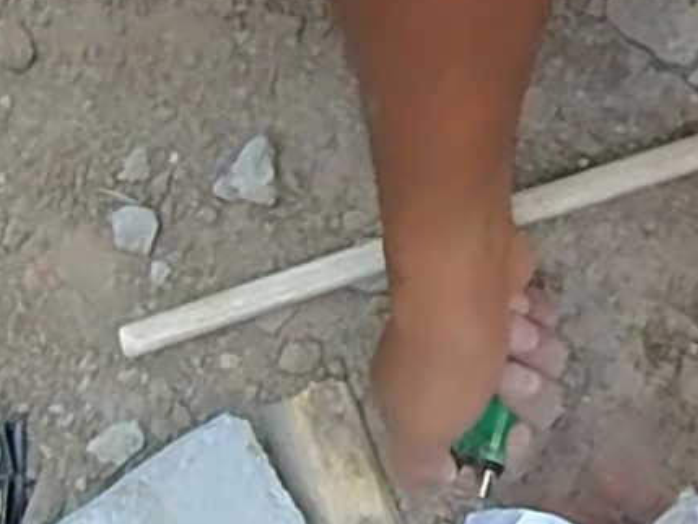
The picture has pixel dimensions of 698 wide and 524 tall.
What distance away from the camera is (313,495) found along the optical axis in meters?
0.50

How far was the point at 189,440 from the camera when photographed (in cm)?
46.1

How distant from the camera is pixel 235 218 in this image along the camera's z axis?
0.54 m

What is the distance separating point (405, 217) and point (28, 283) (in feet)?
0.72

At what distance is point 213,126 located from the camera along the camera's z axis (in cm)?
54.9

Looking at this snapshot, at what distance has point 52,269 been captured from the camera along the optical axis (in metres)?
0.53

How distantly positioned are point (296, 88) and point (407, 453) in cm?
20.9

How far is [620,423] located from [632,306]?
5.8 cm

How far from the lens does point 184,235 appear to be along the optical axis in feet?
1.75

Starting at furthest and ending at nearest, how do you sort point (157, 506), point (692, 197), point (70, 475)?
point (692, 197), point (70, 475), point (157, 506)

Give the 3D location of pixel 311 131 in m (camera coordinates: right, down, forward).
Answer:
(-0.020, -0.067, 0.552)

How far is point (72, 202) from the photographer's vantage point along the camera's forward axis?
1.752 ft

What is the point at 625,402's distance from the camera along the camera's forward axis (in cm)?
53.1

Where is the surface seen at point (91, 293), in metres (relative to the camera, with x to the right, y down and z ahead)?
(-0.129, 0.016, 0.525)

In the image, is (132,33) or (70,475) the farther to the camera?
(132,33)

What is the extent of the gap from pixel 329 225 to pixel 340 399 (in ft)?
0.29

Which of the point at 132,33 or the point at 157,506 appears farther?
the point at 132,33

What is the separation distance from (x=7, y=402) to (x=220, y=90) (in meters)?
0.19

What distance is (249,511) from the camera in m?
0.47

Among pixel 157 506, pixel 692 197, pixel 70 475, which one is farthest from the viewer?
pixel 692 197

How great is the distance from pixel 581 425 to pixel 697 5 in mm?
209

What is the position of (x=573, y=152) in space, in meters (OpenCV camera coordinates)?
(0.113, -0.055, 0.554)

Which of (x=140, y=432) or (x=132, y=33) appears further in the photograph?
(x=132, y=33)
